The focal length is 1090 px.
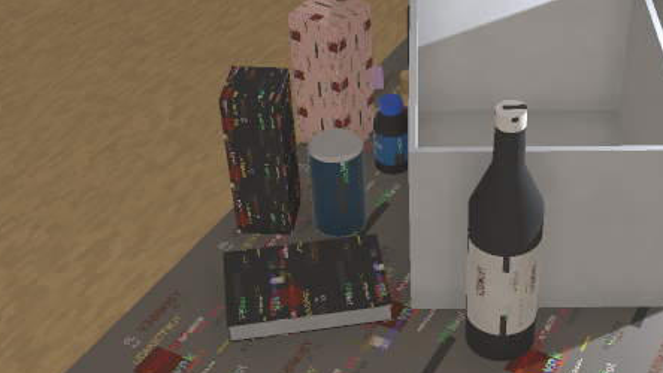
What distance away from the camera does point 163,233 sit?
252.2 cm

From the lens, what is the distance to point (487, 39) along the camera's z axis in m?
1.455

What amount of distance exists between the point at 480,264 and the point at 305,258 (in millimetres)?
256

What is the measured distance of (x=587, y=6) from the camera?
1414 mm

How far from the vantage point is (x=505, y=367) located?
3.773ft

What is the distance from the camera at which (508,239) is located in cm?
105.2

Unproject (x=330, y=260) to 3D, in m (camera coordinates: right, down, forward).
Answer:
(0.000, 0.085, 1.266)

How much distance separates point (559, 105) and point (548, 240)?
15.97 inches

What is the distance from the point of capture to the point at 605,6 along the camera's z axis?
1.412 m

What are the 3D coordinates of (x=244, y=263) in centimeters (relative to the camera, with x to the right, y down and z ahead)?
(-9.9, 8.8, 127.2)

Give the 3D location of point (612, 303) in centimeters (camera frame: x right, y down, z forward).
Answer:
(31.7, 13.3, 120.7)

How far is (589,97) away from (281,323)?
579mm

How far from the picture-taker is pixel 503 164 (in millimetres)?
1025

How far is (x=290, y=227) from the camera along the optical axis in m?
1.336

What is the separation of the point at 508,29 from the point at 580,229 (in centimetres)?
39.6

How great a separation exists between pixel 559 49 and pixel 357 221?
0.382 m

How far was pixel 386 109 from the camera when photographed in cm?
137.9
